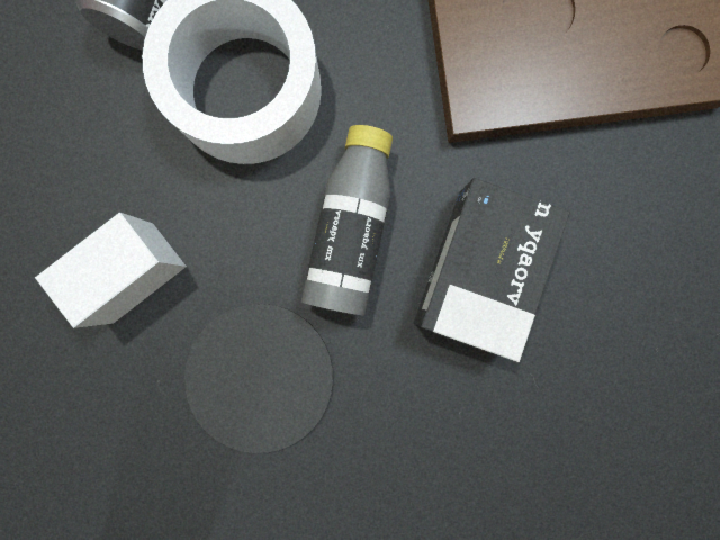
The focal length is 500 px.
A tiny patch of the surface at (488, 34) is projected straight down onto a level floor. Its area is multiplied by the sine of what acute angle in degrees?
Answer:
90 deg
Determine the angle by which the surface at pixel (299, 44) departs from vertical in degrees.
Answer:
90 deg
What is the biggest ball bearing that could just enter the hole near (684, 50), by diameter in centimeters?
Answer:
3.5 cm
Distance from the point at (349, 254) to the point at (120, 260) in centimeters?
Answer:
13.7 cm
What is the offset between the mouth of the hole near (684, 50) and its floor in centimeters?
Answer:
0.4 cm
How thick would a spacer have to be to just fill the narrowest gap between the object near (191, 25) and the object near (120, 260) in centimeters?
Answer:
6.2 cm
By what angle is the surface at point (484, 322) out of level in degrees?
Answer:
0 deg
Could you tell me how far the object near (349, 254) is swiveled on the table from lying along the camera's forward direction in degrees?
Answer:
8 deg
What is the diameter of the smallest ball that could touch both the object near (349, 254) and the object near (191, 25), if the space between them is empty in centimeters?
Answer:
2.8 cm
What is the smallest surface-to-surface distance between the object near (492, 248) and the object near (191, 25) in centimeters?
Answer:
11.5 cm
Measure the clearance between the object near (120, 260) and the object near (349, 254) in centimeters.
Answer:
8.6 cm
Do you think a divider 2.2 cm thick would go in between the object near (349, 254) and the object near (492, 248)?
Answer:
Yes
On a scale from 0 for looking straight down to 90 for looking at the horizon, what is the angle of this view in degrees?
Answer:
3 deg
